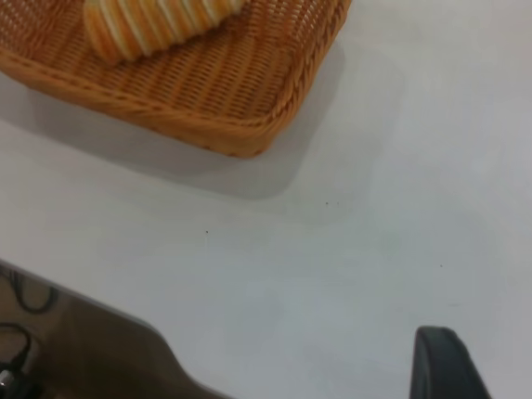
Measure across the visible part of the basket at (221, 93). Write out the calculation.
Actual size ≈ 22.5 cm
Edges: (14, 78), (314, 78)
Size in the image = 314 - 14 = 300 px
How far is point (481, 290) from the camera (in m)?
0.447
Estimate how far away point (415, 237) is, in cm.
46.4
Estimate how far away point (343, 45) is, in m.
0.549
